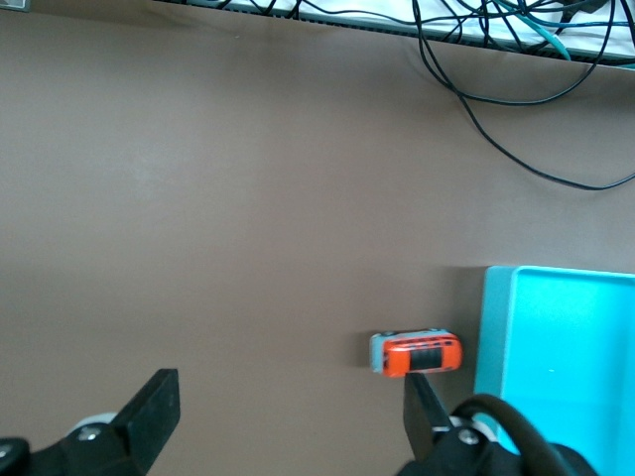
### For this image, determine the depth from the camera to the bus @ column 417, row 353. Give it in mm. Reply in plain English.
Approximately 498 mm.

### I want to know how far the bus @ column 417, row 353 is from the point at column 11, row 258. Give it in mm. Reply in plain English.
Straight line: 602 mm.

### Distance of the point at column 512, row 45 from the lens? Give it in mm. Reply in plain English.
Looks like 561 mm.

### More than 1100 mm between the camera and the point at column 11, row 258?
nope

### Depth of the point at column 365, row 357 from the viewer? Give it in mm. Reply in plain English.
Estimated at 567 mm.

